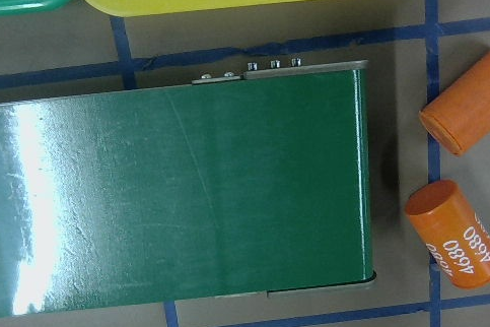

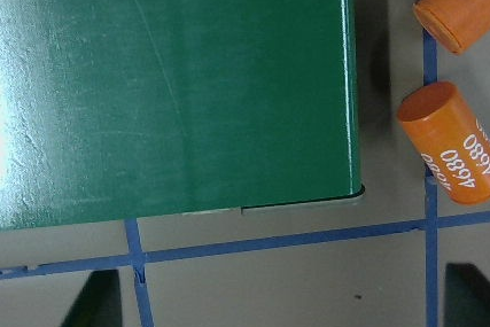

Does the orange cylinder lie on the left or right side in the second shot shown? right
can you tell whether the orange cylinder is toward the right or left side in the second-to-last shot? right
